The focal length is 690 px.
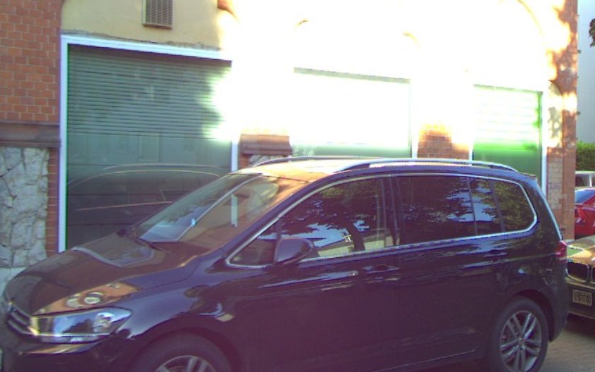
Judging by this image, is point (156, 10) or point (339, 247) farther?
point (156, 10)

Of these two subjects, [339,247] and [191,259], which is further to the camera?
[339,247]

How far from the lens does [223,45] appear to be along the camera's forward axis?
808cm

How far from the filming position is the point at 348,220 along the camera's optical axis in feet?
17.0

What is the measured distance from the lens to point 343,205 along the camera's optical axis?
5.66 meters

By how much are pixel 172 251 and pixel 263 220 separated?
1.93 ft

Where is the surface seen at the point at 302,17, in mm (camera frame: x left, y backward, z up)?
(-59, -8605, 2019)

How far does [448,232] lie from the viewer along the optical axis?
484 centimetres

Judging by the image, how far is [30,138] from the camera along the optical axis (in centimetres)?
689

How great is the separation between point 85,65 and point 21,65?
15.7m

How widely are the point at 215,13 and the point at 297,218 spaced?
10.8ft

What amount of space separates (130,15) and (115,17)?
0.52 ft

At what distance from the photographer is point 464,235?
5137 millimetres

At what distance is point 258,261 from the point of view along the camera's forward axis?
13.5ft

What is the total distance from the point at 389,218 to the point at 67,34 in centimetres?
418

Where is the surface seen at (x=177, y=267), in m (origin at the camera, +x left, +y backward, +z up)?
(0.67, -3.90, -0.44)

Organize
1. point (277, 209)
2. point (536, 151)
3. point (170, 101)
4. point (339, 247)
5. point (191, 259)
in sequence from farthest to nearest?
point (170, 101)
point (536, 151)
point (339, 247)
point (277, 209)
point (191, 259)

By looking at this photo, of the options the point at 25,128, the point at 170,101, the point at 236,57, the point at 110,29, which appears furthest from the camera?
the point at 170,101

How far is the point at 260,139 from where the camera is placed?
8.17 metres

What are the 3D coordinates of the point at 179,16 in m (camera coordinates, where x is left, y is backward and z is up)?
(1.32, -7.77, 1.83)

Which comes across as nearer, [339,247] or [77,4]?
[339,247]

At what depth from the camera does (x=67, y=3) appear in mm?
7200

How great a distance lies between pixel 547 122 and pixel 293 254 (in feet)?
25.6
